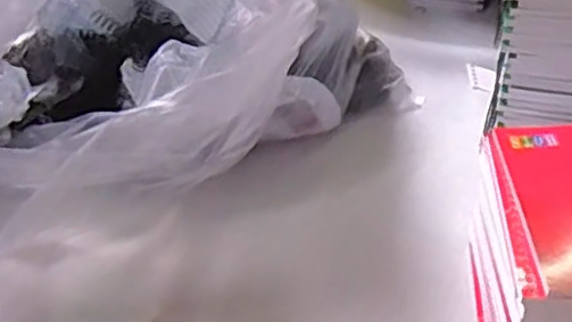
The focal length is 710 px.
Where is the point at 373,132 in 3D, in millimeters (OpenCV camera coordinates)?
(82, -26, 655)

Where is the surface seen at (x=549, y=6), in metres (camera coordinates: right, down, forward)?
(0.187, -0.109, 0.483)

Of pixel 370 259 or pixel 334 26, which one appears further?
pixel 334 26

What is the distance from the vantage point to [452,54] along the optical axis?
2.391ft

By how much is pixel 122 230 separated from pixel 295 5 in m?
0.22

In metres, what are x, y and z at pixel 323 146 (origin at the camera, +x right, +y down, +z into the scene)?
(0.035, -0.014, 0.655)

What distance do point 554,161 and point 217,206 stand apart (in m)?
0.28

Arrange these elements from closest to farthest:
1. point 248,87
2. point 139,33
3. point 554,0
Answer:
point 554,0
point 248,87
point 139,33

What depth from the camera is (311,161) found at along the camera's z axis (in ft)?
2.11

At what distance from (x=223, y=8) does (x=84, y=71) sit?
0.13m

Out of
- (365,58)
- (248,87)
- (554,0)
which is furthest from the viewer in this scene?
(365,58)

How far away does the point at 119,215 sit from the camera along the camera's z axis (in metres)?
0.57

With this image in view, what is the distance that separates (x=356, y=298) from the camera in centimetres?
52.7

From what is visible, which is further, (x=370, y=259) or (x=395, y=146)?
(x=395, y=146)

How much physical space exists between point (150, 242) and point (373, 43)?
0.30 m

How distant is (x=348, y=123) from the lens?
0.66m

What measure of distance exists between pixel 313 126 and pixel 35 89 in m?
0.23

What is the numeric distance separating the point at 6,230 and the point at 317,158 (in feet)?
0.84

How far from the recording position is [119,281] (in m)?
0.55

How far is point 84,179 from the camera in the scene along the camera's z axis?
545 mm

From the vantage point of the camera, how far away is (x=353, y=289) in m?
0.54

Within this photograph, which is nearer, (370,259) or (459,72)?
(370,259)

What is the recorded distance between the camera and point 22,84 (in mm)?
615
